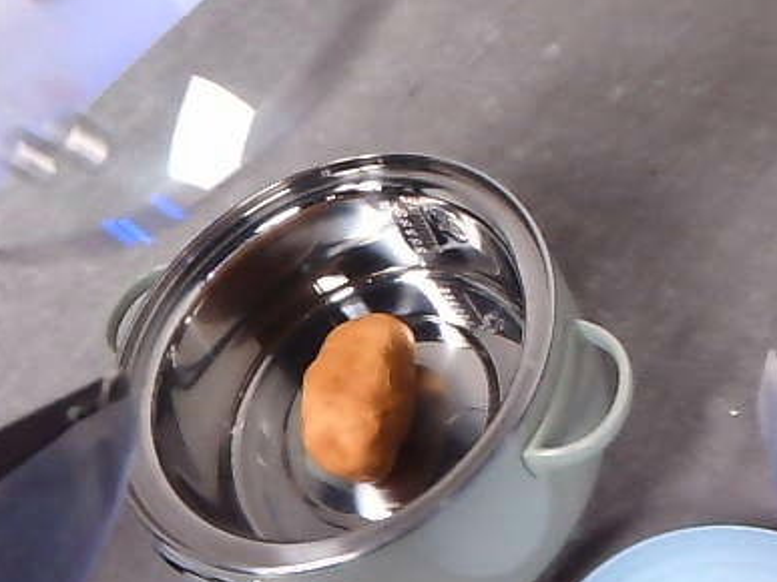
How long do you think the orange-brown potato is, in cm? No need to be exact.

9

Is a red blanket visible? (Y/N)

N.

